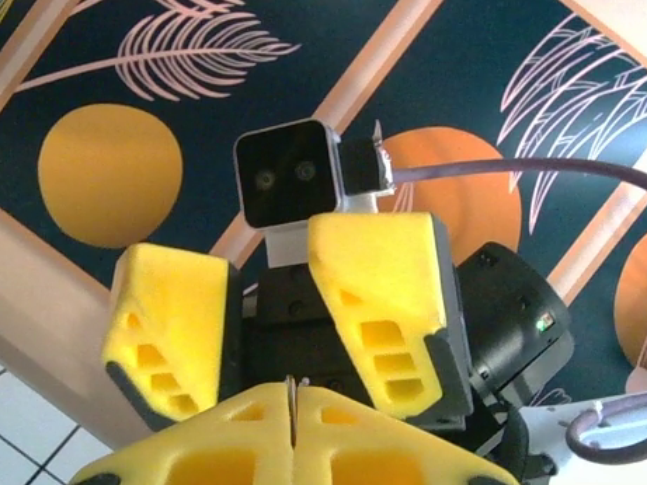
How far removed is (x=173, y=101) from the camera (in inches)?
25.68

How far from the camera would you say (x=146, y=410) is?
0.568ft

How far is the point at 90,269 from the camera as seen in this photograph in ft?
2.185

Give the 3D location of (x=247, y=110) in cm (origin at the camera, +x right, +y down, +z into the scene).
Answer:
(-9.2, -16.0, 66.0)

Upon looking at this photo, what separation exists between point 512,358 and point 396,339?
5.51 inches

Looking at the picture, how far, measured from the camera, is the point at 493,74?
67.4 cm

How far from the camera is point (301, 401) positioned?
0.279 ft

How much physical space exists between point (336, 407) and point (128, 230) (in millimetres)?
630

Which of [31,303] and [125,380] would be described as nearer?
[125,380]

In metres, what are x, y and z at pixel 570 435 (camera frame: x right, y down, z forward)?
(0.134, 0.105, 0.317)

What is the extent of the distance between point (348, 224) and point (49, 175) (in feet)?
2.050

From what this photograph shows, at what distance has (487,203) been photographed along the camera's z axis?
0.691m

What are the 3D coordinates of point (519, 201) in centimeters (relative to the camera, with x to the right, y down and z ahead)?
(23.8, -5.1, 69.3)

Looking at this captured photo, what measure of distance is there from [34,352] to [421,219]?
2.185ft

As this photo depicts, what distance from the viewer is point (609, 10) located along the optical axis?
67.4cm

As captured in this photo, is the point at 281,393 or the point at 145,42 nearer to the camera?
the point at 281,393

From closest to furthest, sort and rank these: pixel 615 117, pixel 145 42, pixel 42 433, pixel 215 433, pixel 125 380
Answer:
pixel 215 433, pixel 125 380, pixel 42 433, pixel 145 42, pixel 615 117

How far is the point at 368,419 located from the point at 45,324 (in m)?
0.688

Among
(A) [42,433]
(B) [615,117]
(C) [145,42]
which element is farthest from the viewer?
(B) [615,117]

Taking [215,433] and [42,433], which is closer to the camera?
[215,433]

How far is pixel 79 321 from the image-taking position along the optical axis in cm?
67.0

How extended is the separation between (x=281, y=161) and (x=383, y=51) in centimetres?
48.5

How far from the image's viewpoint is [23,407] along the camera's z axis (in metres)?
0.550
